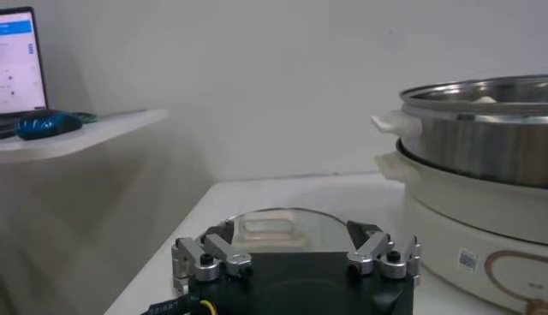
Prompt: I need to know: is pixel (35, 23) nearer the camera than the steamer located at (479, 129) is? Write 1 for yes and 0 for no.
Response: 0

